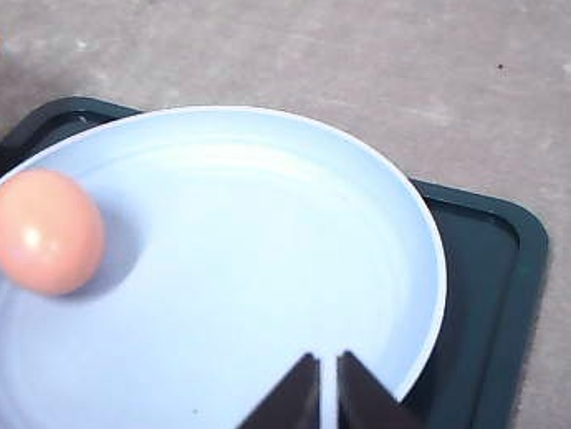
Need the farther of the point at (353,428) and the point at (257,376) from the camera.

The point at (257,376), I'd say.

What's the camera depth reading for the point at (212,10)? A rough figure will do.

The camera is 18 inches from the point at (212,10).

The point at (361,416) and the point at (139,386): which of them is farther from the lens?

It would be the point at (139,386).

